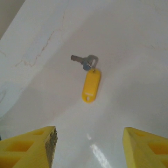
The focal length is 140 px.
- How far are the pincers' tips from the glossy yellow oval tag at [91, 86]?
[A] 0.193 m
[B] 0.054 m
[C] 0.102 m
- C
